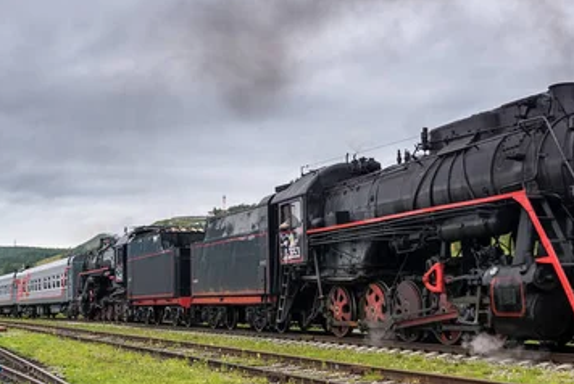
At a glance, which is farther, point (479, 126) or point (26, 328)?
point (26, 328)

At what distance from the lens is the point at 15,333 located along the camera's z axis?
25626 millimetres

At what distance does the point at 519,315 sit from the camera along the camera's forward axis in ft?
36.3

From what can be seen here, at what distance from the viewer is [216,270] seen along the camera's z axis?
2254 cm

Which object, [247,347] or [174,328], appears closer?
[247,347]

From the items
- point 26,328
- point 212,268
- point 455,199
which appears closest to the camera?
point 455,199

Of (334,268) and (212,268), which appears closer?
(334,268)

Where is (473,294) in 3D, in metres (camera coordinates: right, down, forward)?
(3.16, 1.74, 12.51)

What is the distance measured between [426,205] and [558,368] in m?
4.29

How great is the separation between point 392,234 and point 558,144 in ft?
13.9

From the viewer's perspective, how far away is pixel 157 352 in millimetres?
14942

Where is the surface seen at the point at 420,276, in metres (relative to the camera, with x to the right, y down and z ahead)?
(2.53, 1.61, 14.05)

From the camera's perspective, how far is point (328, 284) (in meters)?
17.6

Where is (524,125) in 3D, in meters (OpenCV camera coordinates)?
(3.88, -1.09, 12.01)

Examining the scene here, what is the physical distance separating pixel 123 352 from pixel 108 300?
64.8ft

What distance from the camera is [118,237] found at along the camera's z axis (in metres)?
34.5

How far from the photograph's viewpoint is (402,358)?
12.2 meters

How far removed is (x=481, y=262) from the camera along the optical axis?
12.6 metres

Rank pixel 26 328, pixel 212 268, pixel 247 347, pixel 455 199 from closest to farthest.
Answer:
pixel 455 199 < pixel 247 347 < pixel 212 268 < pixel 26 328

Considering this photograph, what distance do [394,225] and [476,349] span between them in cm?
304

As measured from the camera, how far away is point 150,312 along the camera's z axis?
1178 inches

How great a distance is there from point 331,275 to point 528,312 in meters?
6.42

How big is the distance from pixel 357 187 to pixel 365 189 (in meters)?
0.43
